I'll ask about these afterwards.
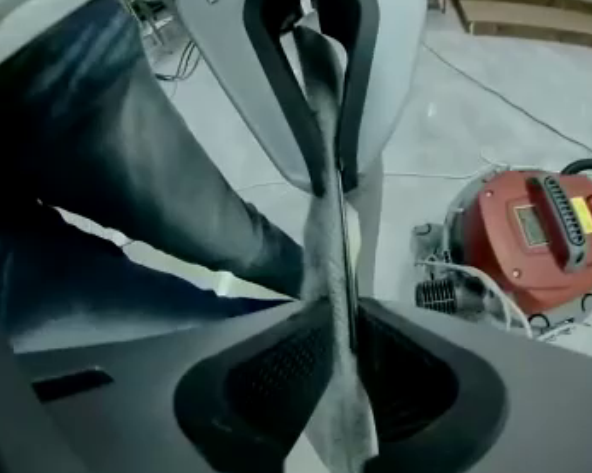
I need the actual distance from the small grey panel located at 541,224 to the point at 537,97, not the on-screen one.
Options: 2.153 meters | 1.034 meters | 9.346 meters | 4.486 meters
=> 1.034 meters
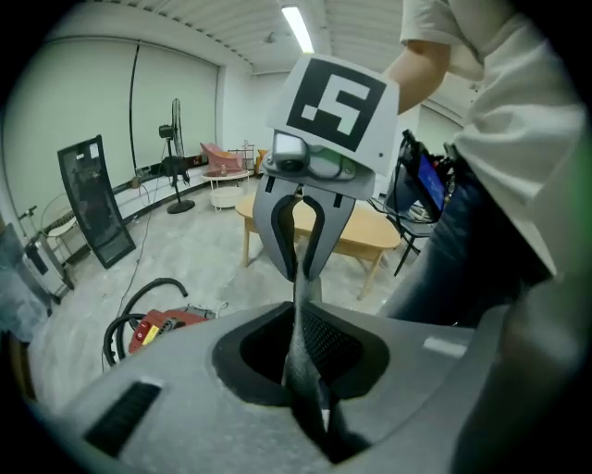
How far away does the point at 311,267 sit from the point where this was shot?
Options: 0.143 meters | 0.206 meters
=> 0.143 meters
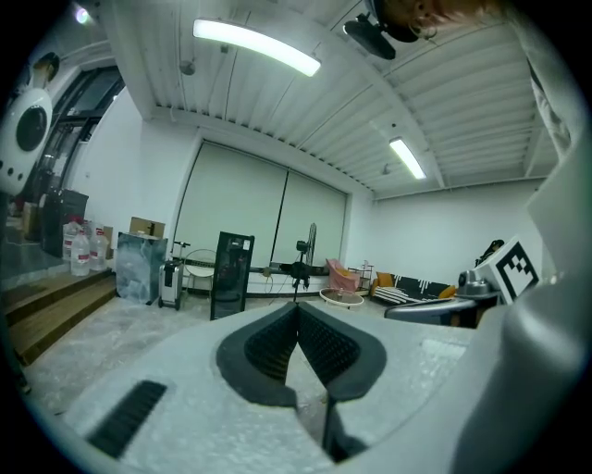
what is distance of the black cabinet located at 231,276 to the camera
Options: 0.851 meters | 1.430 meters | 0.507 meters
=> 1.430 meters
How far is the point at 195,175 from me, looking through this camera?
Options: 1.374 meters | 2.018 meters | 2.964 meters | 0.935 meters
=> 2.018 meters
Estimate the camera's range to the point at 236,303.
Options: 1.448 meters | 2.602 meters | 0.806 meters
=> 1.448 meters
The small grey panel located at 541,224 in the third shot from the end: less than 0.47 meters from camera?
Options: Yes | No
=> Yes
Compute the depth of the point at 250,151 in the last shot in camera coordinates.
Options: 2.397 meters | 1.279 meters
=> 2.397 meters
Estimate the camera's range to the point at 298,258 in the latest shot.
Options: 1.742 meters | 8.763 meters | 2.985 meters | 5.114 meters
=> 2.985 meters
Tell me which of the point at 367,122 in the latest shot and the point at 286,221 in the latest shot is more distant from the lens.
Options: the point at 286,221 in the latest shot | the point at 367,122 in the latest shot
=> the point at 286,221 in the latest shot
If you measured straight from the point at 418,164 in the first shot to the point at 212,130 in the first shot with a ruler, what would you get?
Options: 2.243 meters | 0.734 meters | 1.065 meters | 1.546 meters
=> 1.065 meters
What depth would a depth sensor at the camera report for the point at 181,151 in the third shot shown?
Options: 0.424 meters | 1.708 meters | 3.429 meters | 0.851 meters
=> 1.708 meters
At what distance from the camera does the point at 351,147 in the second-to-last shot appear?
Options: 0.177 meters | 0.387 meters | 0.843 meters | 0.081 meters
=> 0.081 meters
